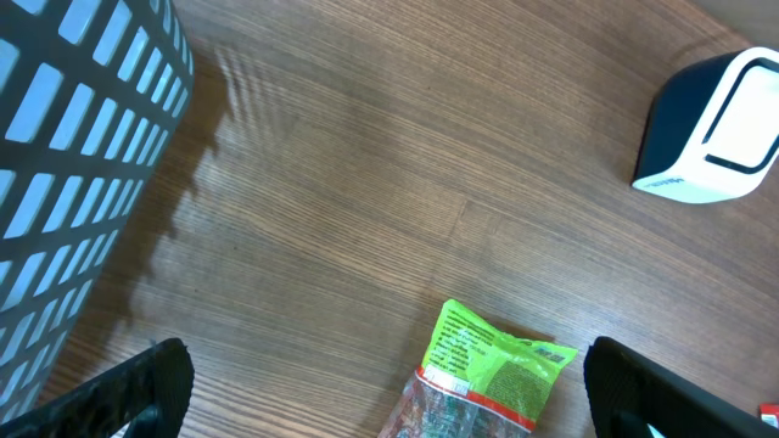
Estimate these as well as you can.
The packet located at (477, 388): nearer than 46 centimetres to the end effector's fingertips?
yep
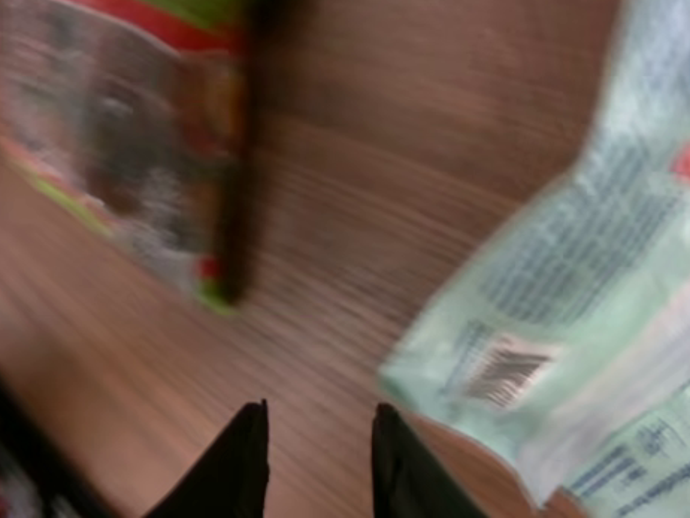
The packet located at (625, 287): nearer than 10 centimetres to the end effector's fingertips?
yep
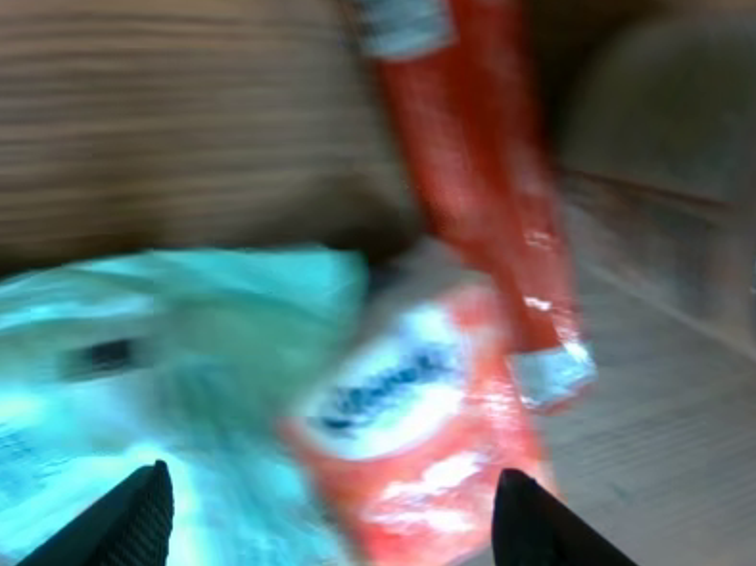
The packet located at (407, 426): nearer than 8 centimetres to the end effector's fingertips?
yep
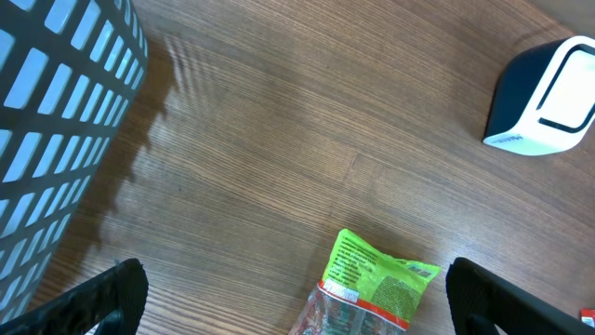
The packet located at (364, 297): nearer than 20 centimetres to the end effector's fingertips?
nope
